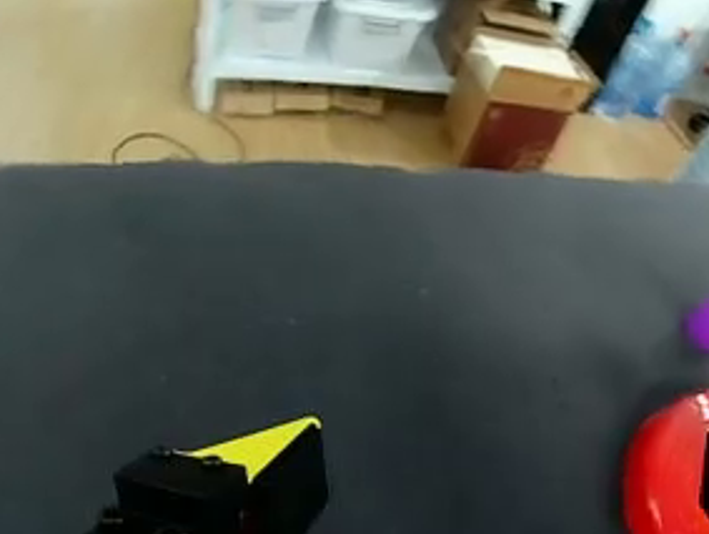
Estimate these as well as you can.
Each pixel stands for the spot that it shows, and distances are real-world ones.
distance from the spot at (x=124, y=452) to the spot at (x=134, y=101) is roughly 57.1 inches
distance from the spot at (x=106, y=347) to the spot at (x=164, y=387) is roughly 1.7 inches
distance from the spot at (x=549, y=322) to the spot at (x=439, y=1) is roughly 52.4 inches
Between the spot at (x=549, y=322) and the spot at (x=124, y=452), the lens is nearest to the spot at (x=124, y=452).
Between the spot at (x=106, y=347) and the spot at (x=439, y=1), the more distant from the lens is the spot at (x=439, y=1).
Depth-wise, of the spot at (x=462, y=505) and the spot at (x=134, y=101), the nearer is the spot at (x=462, y=505).
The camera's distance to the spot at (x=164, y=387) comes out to 10.8 inches.
